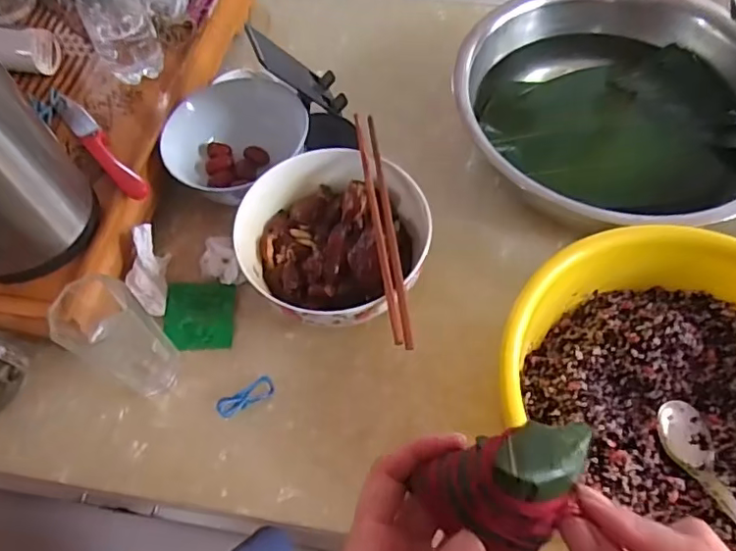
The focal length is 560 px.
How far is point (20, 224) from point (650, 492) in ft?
1.784

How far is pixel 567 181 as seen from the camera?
1.992 feet

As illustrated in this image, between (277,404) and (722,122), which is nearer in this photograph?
(277,404)

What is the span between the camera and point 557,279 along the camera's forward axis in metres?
0.458

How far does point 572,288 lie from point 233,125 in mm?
395

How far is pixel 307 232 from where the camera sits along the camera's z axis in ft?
1.794

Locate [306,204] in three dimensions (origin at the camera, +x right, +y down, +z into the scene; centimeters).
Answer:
(-6.0, -7.0, 55.5)

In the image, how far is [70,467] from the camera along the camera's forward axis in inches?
19.20

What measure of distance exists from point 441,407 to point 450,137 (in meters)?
0.321

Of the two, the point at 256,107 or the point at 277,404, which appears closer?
the point at 277,404

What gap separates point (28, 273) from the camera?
48.2cm

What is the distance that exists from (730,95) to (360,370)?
48.7 cm

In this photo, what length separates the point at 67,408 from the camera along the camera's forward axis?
1.674ft

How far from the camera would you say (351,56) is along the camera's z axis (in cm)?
73.8

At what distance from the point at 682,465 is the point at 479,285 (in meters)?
0.229

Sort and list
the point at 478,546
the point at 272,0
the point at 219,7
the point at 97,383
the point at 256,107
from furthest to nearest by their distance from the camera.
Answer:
1. the point at 272,0
2. the point at 219,7
3. the point at 256,107
4. the point at 97,383
5. the point at 478,546

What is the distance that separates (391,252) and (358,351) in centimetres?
10.7

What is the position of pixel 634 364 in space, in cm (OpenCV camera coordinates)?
(22.4, 7.5, 47.4)

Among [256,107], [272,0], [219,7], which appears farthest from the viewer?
[272,0]

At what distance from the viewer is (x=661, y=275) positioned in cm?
49.8

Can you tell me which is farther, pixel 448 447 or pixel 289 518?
pixel 289 518

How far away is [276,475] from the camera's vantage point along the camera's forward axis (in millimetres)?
477

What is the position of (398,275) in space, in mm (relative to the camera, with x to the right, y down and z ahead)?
(26, 0, 467)
